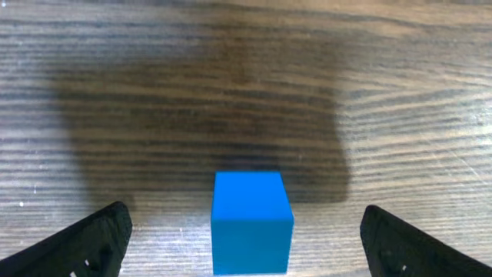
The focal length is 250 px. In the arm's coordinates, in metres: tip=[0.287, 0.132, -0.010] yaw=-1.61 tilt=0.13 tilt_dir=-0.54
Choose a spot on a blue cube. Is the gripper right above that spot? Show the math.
Blue cube: pixel (251, 219)
Where the gripper would land: (245, 218)
Gap right in the image ≈ 0.000 m
Gap up in the image ≈ 0.016 m
Image right, in the arm's axes = (cos(yaw), sin(yaw)) = (cos(-1.61), sin(-1.61)) = (-0.039, -0.999)
Image up, in the arm's axes = (-sin(yaw), cos(yaw)) = (0.999, -0.039)
Move = gap right · image right + gap up · image up = 0.000 · (-0.039, -0.999) + 0.016 · (0.999, -0.039) = (0.016, -0.001) m
Goal = tip + move = (0.287, 0.132) + (0.016, -0.001) = (0.303, 0.131) m
Length of the move = √(0.016² + (-0.001)²) = 0.016 m
Lined up (within 0.02 m)? 0.016 < 0.02, so yes
